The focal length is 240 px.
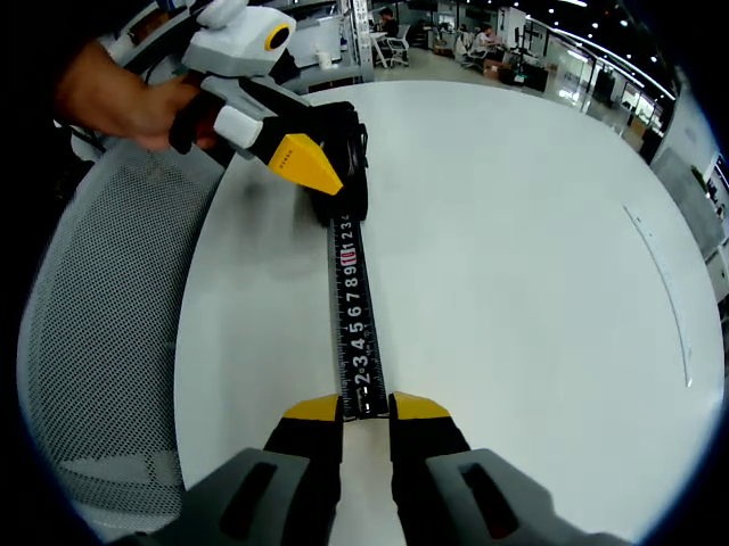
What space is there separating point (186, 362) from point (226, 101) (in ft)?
0.65

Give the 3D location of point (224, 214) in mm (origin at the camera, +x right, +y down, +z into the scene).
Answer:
(-158, -73, 223)

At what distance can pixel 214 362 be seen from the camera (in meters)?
0.15

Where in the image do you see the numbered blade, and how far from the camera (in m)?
(354, 324), 0.133 m

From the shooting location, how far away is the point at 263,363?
14.5 centimetres

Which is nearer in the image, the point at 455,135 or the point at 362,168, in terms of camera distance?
the point at 362,168

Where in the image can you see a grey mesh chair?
(103, 341)

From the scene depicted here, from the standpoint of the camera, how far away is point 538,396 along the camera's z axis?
0.12m

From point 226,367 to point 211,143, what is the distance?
19.3cm

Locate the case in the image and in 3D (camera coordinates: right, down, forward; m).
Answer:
[342, 154], at (-0.018, -0.088, 0.149)

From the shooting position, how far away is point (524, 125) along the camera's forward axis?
287mm

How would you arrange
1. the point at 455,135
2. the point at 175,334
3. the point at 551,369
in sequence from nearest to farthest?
the point at 551,369, the point at 175,334, the point at 455,135

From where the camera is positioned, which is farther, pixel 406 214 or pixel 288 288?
pixel 406 214

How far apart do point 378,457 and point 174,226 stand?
0.30 m

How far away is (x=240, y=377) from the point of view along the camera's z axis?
0.14m

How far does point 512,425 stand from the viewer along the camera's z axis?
112 mm

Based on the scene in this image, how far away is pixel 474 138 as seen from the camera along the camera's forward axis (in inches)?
10.08

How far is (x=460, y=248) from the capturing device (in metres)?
0.17

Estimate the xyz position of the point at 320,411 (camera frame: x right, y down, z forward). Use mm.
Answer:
(-20, 54, 88)

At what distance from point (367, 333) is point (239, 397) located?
102 millimetres
